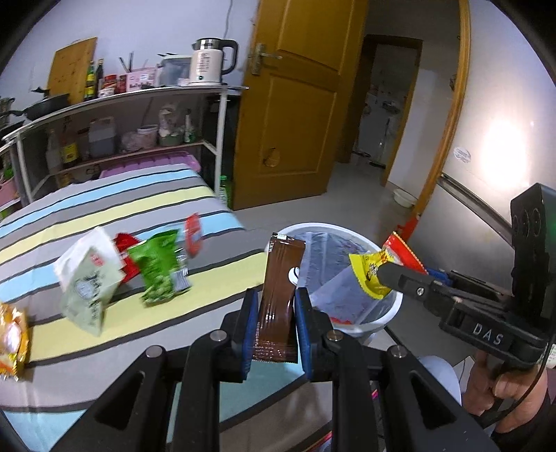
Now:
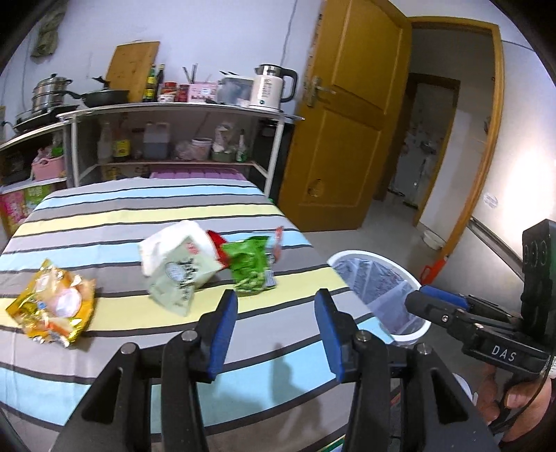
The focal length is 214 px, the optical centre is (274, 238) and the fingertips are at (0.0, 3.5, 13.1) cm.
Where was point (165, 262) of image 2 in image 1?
[74, 280]
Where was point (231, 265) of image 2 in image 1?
[141, 270]
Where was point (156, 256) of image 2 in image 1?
[67, 275]
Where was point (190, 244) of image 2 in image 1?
[95, 256]
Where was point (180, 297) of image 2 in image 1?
[90, 316]
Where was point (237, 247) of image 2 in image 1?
[141, 249]
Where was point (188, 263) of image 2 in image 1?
[95, 277]
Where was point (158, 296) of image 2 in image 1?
[73, 318]
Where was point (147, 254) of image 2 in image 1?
[60, 274]
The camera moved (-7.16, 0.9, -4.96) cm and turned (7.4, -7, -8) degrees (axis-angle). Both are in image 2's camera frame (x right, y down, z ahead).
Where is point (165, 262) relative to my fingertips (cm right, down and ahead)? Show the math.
In image 1: (74, 280)
Lens distortion: too large to triangulate
Depth ≈ 20.8 cm
Right of the camera ≈ -11.7 cm
Down from the camera ≈ 2.5 cm
Offset = (right, down, depth) - fingertips = (-11.7, 2.5, 20.8) - (0.0, 3.5, 13.1) = (-11.7, -1.0, 7.7) cm
If I closed now, would that point be between the fingertips? no
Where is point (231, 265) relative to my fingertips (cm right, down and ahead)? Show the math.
In image 1: (141, 270)
Lens distortion: too large to triangulate
Depth ≈ 26.1 cm
Right of the camera ≈ -5.4 cm
Down from the camera ≈ 3.3 cm
Offset = (right, down, depth) - fingertips = (-5.4, 3.3, 26.1) - (0.0, 3.5, 13.1) = (-5.4, -0.2, 13.0) cm
If I closed now, would that point be between the fingertips? no
